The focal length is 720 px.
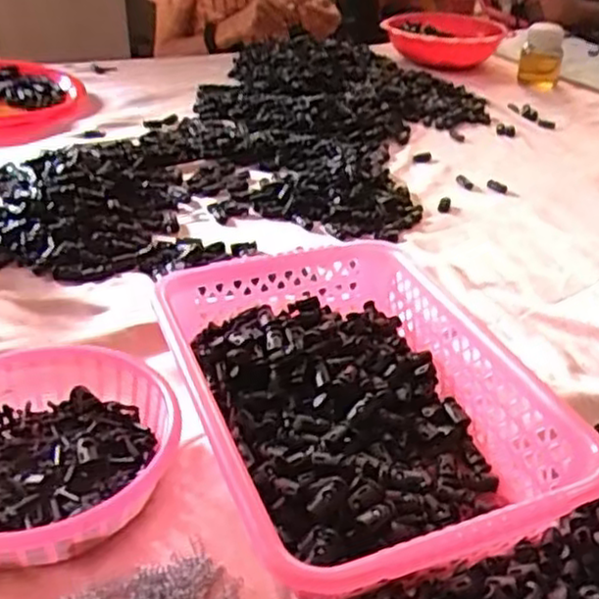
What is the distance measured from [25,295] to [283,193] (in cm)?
30.5

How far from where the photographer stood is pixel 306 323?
1.855 ft

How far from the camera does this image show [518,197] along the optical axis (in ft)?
2.918

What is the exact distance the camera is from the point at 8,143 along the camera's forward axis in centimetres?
96.4

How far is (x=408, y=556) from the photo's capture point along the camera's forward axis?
349 millimetres

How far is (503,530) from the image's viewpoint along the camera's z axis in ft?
1.200

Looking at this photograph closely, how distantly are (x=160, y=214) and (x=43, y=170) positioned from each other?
13.9 centimetres

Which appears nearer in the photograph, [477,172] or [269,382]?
[269,382]

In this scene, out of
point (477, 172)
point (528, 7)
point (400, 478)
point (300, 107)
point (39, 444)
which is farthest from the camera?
point (528, 7)

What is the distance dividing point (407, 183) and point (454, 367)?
0.403m

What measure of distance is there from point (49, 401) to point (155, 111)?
25.25 inches

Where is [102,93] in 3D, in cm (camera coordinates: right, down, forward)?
(-29.8, -31.4, 111.6)

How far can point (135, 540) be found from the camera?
0.447m

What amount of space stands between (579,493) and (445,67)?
1.061 m

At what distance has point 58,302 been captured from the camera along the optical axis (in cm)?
65.8

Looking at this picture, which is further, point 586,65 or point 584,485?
point 586,65

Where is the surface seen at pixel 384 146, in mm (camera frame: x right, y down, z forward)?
(120, -213, 992)

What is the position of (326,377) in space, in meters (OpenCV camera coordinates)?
(0.020, 0.057, 0.517)

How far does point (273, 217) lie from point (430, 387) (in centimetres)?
34.2

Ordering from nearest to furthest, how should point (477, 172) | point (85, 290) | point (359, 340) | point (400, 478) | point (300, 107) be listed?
1. point (400, 478)
2. point (359, 340)
3. point (85, 290)
4. point (477, 172)
5. point (300, 107)

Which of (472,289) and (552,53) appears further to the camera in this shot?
(552,53)

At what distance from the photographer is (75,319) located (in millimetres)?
639

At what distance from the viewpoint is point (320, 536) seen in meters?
0.406
